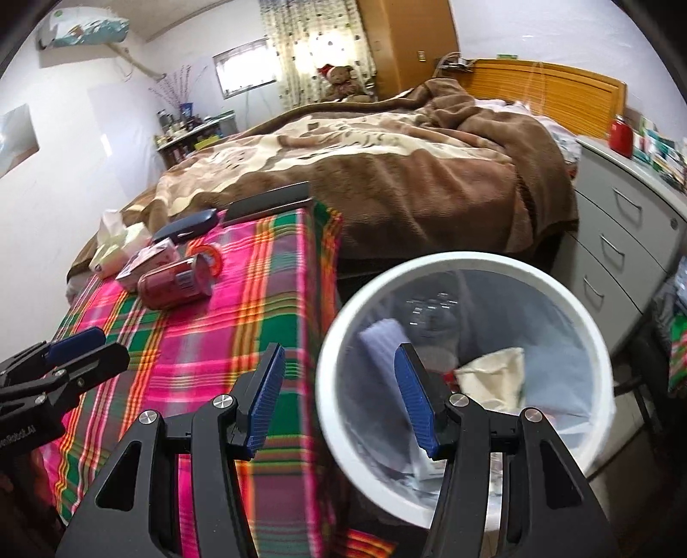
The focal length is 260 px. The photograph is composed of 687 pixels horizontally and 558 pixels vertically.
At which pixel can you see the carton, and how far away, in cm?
(148, 260), 29.0 cm

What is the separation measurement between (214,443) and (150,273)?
277mm

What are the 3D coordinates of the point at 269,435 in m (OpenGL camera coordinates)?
(-0.046, -0.103, -0.158)

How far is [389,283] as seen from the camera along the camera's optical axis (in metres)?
0.234

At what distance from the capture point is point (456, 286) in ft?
0.820

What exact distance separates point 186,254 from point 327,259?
0.740 feet

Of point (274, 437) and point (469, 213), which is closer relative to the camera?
point (274, 437)

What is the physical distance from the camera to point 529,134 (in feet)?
1.549

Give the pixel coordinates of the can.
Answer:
[176, 283]

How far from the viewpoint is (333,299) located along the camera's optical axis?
36.2cm

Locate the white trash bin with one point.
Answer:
(571, 309)

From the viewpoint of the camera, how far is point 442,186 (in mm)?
555

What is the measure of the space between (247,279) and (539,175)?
68.6 cm

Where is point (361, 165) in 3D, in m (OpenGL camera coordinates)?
(0.062, 0.290, -0.588)

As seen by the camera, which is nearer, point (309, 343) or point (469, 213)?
point (309, 343)

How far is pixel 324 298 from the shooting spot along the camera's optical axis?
324mm

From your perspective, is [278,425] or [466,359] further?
[466,359]

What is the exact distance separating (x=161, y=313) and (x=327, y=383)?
0.242 meters

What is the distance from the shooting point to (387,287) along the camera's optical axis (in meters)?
0.234

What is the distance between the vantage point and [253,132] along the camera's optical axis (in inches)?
53.03
